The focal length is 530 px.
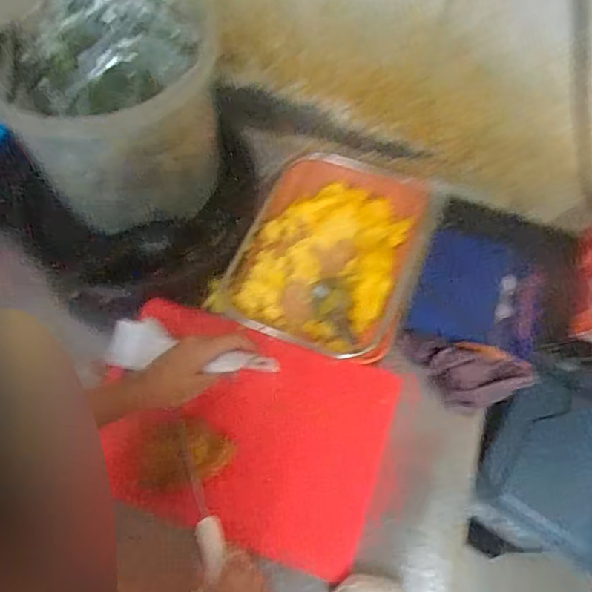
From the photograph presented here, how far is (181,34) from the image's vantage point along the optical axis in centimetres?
58.6

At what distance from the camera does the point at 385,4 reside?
0.58 meters

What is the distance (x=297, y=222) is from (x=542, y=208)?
1.151ft

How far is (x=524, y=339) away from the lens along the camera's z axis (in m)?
0.66

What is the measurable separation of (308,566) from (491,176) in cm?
55.4

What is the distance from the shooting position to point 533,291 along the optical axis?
2.293ft

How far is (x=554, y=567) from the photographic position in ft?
3.71

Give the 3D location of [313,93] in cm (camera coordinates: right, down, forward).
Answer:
(2.3, -26.9, 71.0)

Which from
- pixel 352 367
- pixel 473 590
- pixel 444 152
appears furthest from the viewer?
pixel 473 590

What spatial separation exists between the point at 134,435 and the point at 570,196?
2.105ft

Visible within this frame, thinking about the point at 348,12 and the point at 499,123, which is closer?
the point at 348,12

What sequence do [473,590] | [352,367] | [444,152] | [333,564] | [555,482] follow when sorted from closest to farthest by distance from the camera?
[333,564], [352,367], [444,152], [555,482], [473,590]

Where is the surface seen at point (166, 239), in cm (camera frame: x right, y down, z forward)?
(-16.4, -7.1, 67.3)

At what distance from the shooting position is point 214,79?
717 mm

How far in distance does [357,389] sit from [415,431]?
13.6 cm

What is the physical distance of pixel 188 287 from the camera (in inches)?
27.28

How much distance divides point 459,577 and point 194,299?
0.94 metres

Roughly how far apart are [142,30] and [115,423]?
1.392 ft

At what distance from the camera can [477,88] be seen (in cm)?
64.6

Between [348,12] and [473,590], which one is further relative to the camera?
[473,590]

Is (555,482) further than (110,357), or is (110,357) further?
(555,482)

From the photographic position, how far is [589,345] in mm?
683

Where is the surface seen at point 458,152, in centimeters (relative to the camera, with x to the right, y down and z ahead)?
(22.2, -19.5, 72.5)
